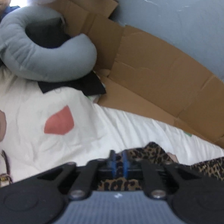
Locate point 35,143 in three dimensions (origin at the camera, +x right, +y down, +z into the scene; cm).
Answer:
(-16.7, 6.5, 26.2)

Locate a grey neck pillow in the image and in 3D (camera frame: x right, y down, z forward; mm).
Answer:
[31, 51], at (-184, -143, 260)

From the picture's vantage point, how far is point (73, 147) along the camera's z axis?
0.30 m

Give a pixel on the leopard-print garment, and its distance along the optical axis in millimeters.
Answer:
(149,153), 328 millimeters

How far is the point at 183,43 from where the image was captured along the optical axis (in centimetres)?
33.1

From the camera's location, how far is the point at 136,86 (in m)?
0.48

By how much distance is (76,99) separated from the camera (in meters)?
0.32

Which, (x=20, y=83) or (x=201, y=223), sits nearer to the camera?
(x=201, y=223)

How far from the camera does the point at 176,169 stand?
8.1 cm

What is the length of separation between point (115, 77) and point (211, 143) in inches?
17.49

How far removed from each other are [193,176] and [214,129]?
0.43 meters

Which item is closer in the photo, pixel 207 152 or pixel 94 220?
pixel 94 220

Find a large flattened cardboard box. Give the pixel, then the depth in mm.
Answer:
(166, 76), 396 mm

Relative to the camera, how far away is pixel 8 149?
24.7 centimetres

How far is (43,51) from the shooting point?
277 mm

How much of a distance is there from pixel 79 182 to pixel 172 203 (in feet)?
0.16

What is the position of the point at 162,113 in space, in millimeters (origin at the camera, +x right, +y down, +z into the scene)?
(178, 4, 470)

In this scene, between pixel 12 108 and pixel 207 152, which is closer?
pixel 12 108

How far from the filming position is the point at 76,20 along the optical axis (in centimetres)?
40.4

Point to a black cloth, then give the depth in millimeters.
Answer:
(75, 85), 351 millimeters

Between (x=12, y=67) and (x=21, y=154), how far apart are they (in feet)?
0.66
